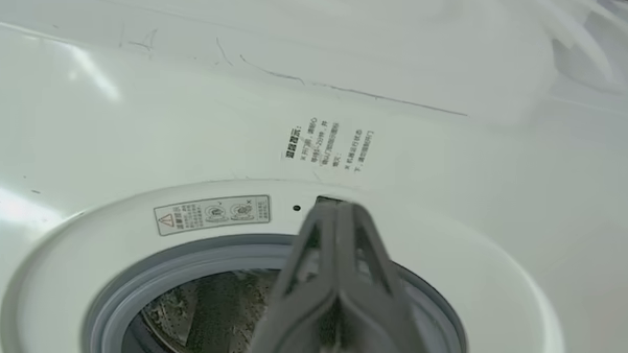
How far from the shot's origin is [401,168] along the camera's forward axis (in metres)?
0.307

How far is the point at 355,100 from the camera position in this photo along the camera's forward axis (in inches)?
11.11

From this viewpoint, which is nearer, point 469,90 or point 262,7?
point 469,90

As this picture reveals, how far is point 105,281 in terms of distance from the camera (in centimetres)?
39.7

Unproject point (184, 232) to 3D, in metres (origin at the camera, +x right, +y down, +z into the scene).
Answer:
(-0.092, 0.039, 0.368)

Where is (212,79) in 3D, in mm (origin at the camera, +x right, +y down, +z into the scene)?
(-54, -51, 277)

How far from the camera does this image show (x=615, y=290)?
36.8cm

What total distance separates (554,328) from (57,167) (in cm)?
37.8

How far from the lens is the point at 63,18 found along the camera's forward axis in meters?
0.272

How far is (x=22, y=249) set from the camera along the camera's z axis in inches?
13.98

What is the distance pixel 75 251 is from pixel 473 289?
0.298 metres

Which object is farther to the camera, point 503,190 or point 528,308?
point 528,308

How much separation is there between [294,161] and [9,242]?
0.207 m

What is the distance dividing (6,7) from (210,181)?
13.8 cm

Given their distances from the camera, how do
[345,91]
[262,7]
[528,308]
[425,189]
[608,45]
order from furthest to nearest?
[608,45]
[528,308]
[262,7]
[425,189]
[345,91]

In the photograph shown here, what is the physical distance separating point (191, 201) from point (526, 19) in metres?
0.376

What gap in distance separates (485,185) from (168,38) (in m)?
0.202

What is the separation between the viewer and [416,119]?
0.288 meters

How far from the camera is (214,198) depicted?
348mm

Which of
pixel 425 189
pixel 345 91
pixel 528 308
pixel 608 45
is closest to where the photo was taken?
pixel 345 91

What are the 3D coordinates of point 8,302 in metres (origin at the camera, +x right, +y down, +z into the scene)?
(-0.232, 0.096, 0.395)

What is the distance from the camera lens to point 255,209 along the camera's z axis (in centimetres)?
35.3

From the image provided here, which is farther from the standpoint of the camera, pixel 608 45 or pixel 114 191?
pixel 608 45
